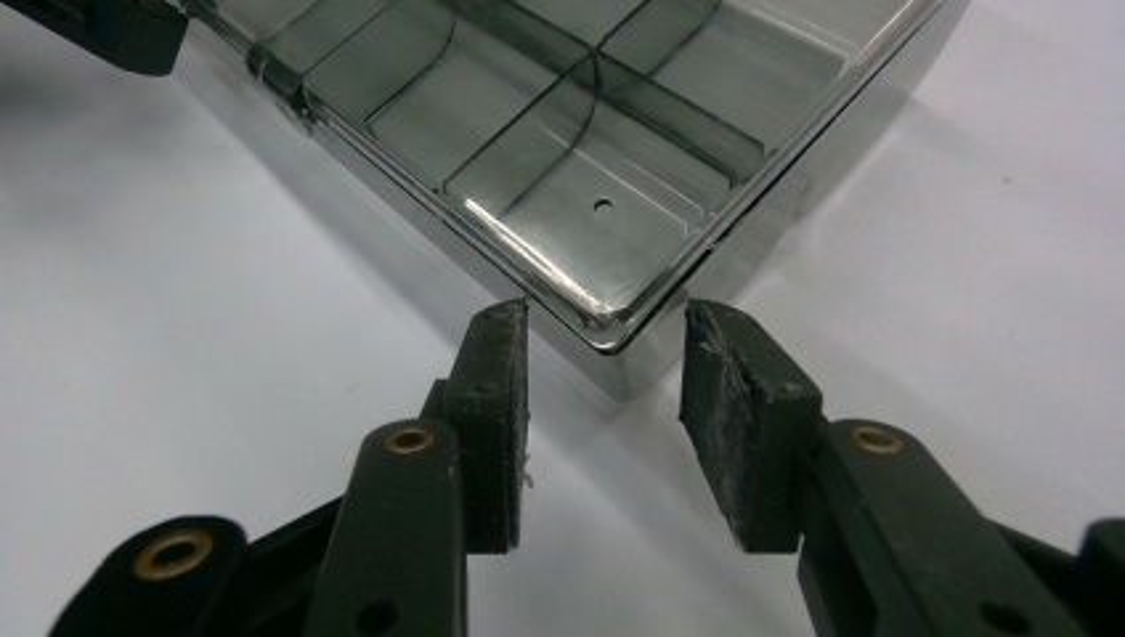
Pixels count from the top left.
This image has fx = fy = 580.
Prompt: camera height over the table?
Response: 129 mm.

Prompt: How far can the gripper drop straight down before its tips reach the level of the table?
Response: 23 mm.

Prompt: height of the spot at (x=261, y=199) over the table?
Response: 0 mm.

